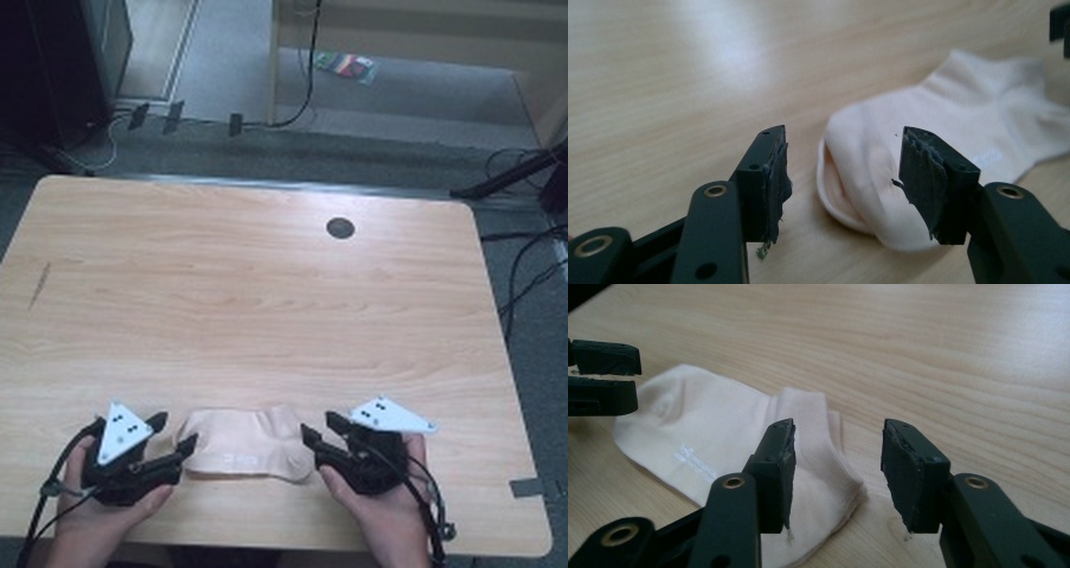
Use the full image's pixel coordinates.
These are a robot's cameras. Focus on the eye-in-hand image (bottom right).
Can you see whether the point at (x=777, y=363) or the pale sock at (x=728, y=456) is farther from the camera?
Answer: point at (x=777, y=363)
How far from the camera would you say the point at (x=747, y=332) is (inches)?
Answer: 10.0
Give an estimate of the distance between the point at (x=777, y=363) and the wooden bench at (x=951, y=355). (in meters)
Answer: 0.134
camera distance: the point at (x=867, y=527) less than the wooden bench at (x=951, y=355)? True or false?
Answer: True.
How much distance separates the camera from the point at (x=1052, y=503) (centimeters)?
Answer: 11.9
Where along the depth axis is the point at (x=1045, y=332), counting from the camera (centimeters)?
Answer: 17.4
